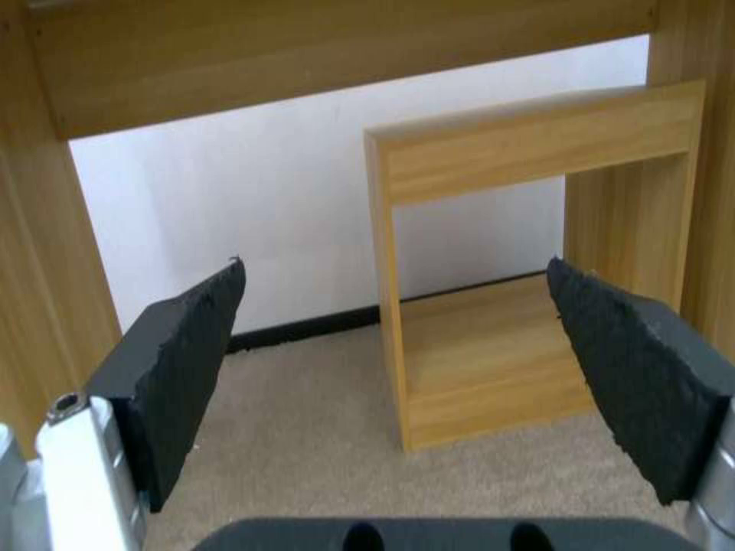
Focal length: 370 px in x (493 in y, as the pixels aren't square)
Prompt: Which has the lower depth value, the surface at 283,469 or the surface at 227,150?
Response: surface at 283,469

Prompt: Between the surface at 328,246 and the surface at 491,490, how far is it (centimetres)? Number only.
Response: 70.6

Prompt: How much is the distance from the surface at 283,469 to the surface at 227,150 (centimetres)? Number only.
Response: 69.0

